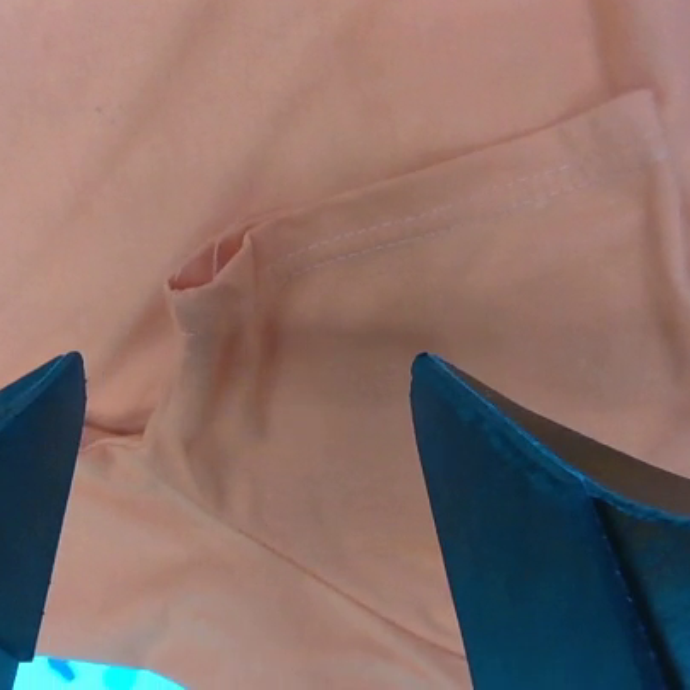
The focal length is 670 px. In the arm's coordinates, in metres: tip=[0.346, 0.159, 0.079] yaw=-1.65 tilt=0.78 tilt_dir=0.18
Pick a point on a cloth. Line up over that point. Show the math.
Cloth: at (460, 118)
Going straight down, the gripper lands at: (297, 324)
Error right in the picture ≈ 0.047 m
Error up in the picture ≈ 0.061 m
Picture right, in the arm's axes = (cos(yaw), sin(yaw)) = (cos(-1.65), sin(-1.65)) = (-0.079, -0.997)
Picture up, in the arm's axes = (-sin(yaw), cos(yaw)) = (0.997, -0.079)
Move = error right × picture right + error up × picture up = 0.047 × (-0.079, -0.997) + 0.061 × (0.997, -0.079) = (0.057, -0.052) m
Goal = tip + move = (0.346, 0.159) + (0.057, -0.052) = (0.403, 0.107) m
Distance to move = √(0.057² + (-0.052)²) = 0.077 m
Lined up before the move (within 0.02 m)? 0.077 ≥ 0.02, so no
